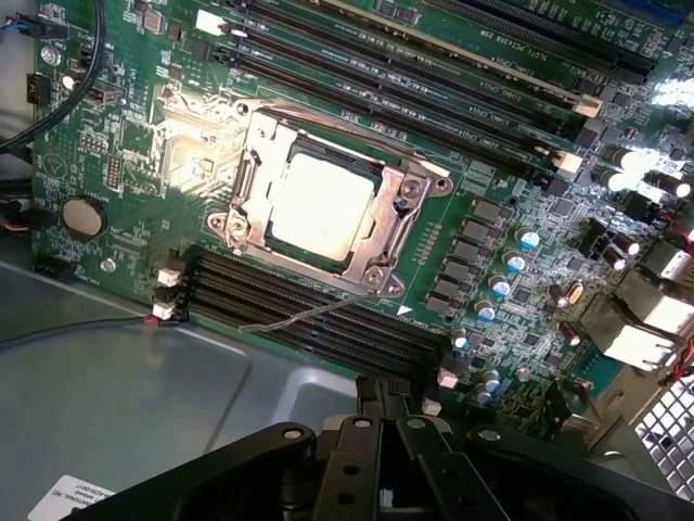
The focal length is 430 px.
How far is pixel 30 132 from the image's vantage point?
17.0cm

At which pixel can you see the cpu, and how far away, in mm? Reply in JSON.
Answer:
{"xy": [322, 207], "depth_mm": 194}

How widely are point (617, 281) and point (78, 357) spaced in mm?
254

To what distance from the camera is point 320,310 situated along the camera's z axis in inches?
8.74

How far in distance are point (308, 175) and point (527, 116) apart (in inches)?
3.70

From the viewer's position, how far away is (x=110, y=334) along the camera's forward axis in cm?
21.3

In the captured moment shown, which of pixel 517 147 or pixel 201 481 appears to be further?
pixel 517 147

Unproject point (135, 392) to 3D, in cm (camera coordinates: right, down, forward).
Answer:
(-9.4, 5.7, 18.9)

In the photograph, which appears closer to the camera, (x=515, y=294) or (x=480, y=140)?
(x=480, y=140)

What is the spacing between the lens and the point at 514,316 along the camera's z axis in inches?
8.41

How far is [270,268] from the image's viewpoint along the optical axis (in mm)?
218

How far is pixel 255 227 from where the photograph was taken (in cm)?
20.3

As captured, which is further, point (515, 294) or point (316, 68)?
point (515, 294)

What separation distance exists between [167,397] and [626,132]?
8.94 inches

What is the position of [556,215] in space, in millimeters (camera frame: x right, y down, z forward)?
(94, -22, 191)

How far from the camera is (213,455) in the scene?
8.9 centimetres

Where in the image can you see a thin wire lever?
(309, 315)

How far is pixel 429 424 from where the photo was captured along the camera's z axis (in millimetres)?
110

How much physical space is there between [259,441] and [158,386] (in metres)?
0.12
